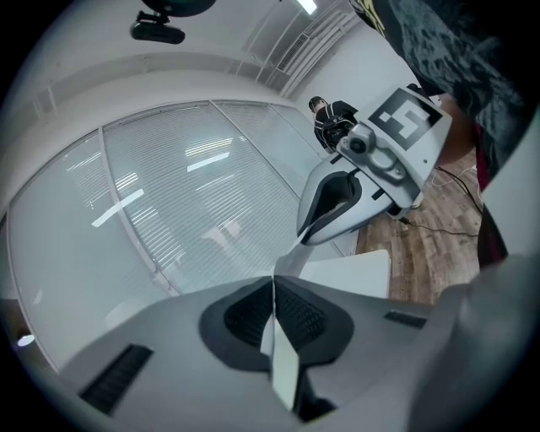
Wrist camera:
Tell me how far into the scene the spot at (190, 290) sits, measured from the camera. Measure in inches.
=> Approximately 17.3 inches.
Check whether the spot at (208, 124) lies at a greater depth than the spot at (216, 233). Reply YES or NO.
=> YES.
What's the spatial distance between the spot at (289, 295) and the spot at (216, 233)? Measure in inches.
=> Approximately 22.6 inches.
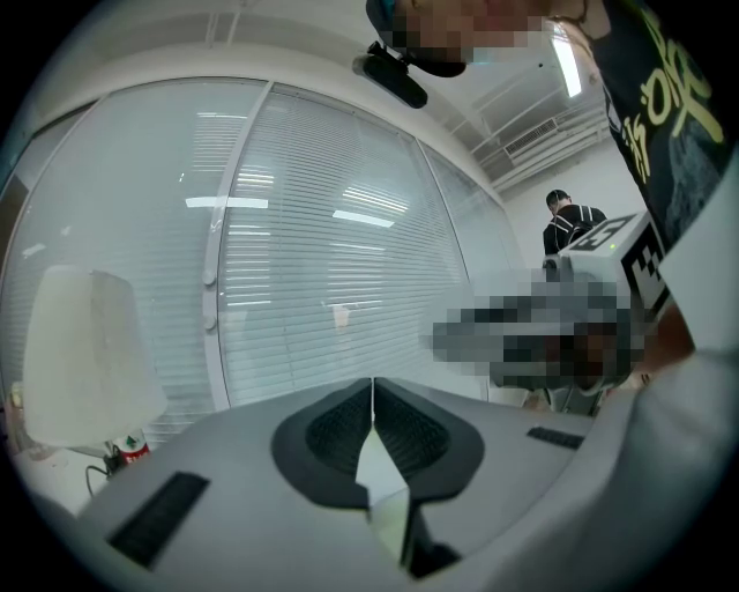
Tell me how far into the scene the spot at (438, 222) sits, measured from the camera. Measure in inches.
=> Approximately 30.1 inches.
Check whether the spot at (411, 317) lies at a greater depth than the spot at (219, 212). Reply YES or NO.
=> YES.
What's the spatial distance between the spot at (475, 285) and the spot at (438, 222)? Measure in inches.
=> Approximately 14.8 inches.
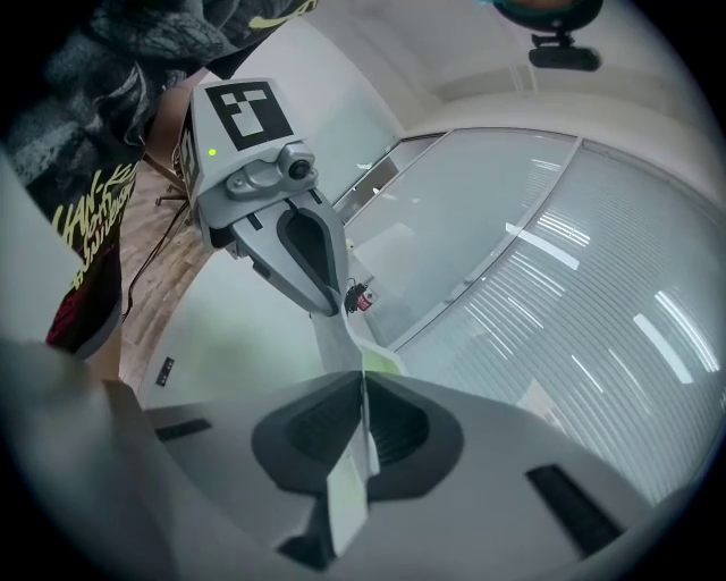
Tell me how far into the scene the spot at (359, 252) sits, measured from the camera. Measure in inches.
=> Approximately 16.9 inches.
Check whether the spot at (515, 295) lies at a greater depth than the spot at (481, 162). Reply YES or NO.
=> NO.
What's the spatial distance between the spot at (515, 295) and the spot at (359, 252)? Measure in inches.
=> Approximately 17.9 inches.
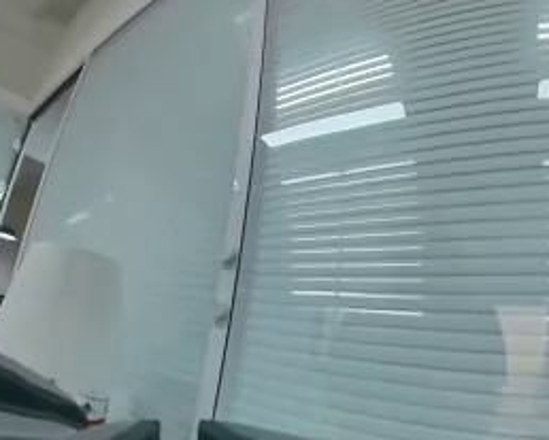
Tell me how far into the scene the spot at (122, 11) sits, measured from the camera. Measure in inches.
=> Approximately 39.1 inches.
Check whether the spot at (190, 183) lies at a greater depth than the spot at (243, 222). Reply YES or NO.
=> YES.
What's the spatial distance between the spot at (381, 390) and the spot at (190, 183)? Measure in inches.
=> Approximately 17.6 inches.
